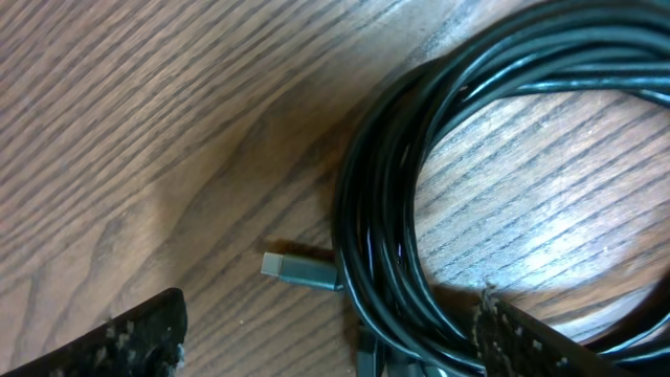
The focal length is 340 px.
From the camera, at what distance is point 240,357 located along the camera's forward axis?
15.2 cm

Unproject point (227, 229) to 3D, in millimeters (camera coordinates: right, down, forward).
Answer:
(-42, 16, 132)

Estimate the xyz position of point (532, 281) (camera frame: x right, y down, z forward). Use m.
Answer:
(0.073, 0.034, 0.126)

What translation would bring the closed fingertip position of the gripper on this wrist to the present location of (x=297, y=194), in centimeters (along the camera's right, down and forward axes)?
(-1.3, -3.2, 2.9)

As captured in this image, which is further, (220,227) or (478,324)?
(220,227)

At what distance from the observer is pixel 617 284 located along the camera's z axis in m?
0.123

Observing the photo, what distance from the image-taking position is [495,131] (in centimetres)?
11.0

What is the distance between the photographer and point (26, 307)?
15.5cm

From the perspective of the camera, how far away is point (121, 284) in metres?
0.146

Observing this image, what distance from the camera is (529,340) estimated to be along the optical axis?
7.1 centimetres

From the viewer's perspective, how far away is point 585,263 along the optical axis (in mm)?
122

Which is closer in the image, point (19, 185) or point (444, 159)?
point (444, 159)

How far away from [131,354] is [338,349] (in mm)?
93

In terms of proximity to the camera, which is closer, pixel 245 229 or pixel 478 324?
pixel 478 324

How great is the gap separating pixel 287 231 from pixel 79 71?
92mm

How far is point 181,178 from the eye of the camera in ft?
0.416

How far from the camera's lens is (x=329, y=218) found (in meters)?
0.126

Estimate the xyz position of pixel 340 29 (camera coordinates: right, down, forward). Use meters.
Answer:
(0.001, -0.049, 0.105)

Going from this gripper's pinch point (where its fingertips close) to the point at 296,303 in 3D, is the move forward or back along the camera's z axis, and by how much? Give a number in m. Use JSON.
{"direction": "forward", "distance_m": 0.044}

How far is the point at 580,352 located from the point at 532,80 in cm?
7.1

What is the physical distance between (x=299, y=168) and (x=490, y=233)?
7.2cm

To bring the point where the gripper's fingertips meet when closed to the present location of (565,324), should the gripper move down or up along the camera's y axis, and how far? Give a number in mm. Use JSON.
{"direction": "down", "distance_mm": 19}

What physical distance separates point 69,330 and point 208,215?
0.321ft

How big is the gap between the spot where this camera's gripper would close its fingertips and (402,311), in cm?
3.2

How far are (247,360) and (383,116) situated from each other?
0.123 metres
